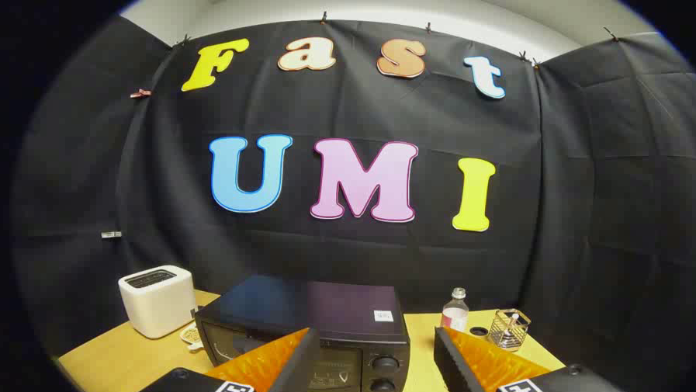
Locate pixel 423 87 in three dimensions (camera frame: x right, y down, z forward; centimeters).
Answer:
(29.5, -53.3, 94.5)

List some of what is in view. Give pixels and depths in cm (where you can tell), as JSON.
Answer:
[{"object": "wire-frame glass holder", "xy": [509, 329]}, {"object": "black toaster oven", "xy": [315, 333]}, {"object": "clear bottle", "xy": [455, 311]}, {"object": "small dish", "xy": [191, 335], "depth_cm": 43.8}, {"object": "white pop-up toaster", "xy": [156, 300]}]

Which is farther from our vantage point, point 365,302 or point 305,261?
point 305,261

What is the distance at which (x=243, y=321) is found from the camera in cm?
30.6

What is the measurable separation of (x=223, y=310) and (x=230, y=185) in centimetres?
63.4

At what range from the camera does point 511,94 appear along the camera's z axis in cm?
95.3

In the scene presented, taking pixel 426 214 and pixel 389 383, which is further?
pixel 426 214

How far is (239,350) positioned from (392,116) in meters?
0.945

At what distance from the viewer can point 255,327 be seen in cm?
29.3

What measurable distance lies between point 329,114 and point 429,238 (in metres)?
0.649

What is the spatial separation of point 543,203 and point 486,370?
3.754 ft

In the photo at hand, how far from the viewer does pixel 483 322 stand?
1.975 ft

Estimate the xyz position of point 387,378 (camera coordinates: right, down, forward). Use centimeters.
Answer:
(5.0, 30.1, 27.4)

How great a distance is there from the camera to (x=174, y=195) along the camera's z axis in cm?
83.7

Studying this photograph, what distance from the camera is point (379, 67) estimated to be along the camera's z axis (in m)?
0.959

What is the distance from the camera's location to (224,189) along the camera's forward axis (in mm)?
867

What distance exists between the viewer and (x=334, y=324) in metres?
0.321

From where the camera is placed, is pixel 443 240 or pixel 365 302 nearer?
pixel 365 302
